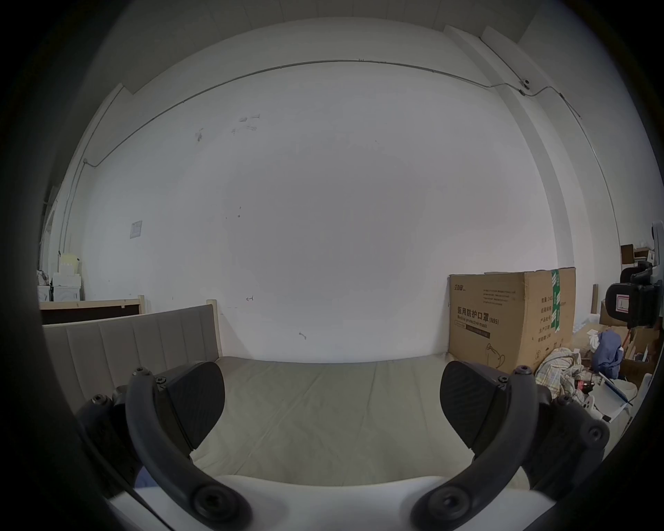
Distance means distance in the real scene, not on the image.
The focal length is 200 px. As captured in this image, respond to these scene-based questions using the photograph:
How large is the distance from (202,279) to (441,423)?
4.981 feet

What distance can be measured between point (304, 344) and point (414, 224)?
99.0 cm

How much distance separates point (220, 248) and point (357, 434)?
4.202 ft

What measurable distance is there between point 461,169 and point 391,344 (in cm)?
132.1

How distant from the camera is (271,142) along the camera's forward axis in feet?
4.00

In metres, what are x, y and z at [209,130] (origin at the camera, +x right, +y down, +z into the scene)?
(-1.126, -1.238, 1.272)

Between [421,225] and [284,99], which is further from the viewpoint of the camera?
[284,99]

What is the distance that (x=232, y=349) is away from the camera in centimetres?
113.0

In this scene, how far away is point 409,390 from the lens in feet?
2.27

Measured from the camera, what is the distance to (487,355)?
659mm

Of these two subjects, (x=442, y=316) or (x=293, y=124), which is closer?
(x=442, y=316)

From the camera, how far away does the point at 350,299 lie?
1.12 metres

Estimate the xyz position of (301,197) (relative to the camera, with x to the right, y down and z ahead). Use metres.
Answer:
(-0.195, -0.430, 1.174)

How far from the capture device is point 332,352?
1.10m

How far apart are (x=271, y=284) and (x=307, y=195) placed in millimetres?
598

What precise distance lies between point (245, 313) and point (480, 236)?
5.414ft

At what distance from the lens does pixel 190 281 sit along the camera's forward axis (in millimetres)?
1178

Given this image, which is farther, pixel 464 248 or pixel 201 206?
pixel 201 206

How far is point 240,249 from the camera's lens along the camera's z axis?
1.18 m

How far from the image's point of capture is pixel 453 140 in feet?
3.73

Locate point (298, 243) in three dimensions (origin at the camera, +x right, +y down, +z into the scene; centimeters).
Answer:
(-20.2, -13.6, 115.6)
